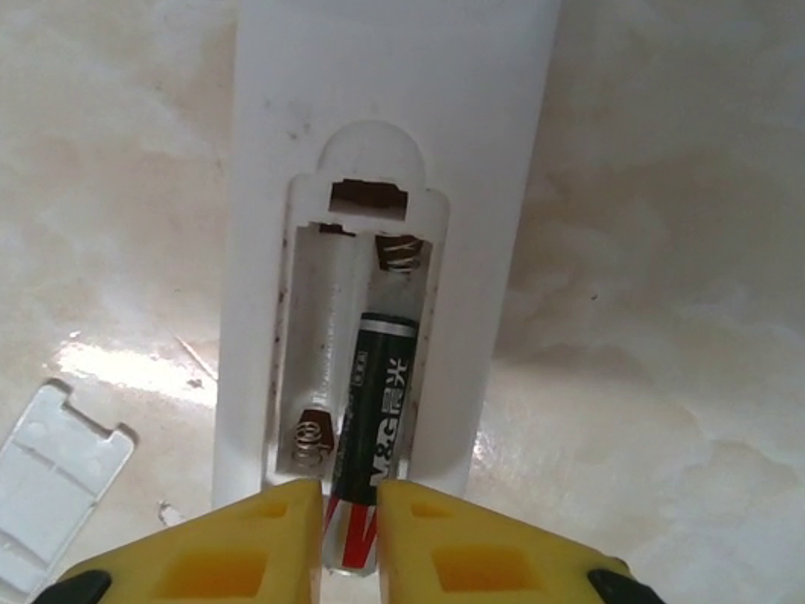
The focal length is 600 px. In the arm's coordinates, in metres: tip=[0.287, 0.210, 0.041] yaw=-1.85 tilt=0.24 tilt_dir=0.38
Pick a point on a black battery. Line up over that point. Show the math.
Black battery: at (377, 398)
Where the gripper would land: (355, 486)
Gap right in the picture ≈ 0.003 m
Gap up in the picture ≈ 0.014 m
Picture right, in the arm's axes = (cos(yaw), sin(yaw)) = (cos(-1.85), sin(-1.85)) = (-0.276, -0.961)
Picture up, in the arm's axes = (-sin(yaw), cos(yaw)) = (0.961, -0.276)
Move = gap right × picture right + gap up × picture up = 0.003 × (-0.276, -0.961) + 0.014 × (0.961, -0.276) = (0.013, -0.007) m
Target = tip + move = (0.287, 0.210) + (0.013, -0.007) = (0.300, 0.203) m
Distance to move = √(0.013² + (-0.007)²) = 0.015 m
Lined up before moving (within 0.02 m)? 0.015 < 0.02, so yes
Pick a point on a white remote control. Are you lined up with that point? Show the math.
White remote control: at (392, 79)
Where the gripper would land: (355, 486)
Gap right in the picture ≈ 0.004 m
Gap up in the picture ≈ 0.065 m
Picture right, in the arm's axes = (cos(yaw), sin(yaw)) = (cos(-1.85), sin(-1.85)) = (-0.276, -0.961)
Picture up, in the arm's axes = (-sin(yaw), cos(yaw)) = (0.961, -0.276)
Move = gap right × picture right + gap up × picture up = 0.004 × (-0.276, -0.961) + 0.065 × (0.961, -0.276) = (0.061, -0.022) m
Target = tip + move = (0.287, 0.210) + (0.061, -0.022) = (0.348, 0.188) m
Distance to move = √(0.061² + (-0.022)²) = 0.065 m
Lined up (within 0.02 m)? 0.065 ≥ 0.02, so no
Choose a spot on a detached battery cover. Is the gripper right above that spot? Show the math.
Detached battery cover: at (35, 497)
Where the gripper would land: (355, 486)
Gap right in the picture ≈ -0.081 m
Gap up in the picture ≈ -0.027 m
Picture right, in the arm's axes = (cos(yaw), sin(yaw)) = (cos(-1.85), sin(-1.85)) = (-0.276, -0.961)
Picture up, in the arm's axes = (-sin(yaw), cos(yaw)) = (0.961, -0.276)
Move = gap right × picture right + gap up × picture up = -0.081 × (-0.276, -0.961) + (-0.027) × (0.961, -0.276) = (-0.004, 0.085) m
Target = tip + move = (0.287, 0.210) + (-0.004, 0.085) = (0.283, 0.295) m
Distance to move = √((-0.004)² + 0.085²) = 0.085 m
Lined up (within 0.02 m)? 0.085 ≥ 0.02, so no
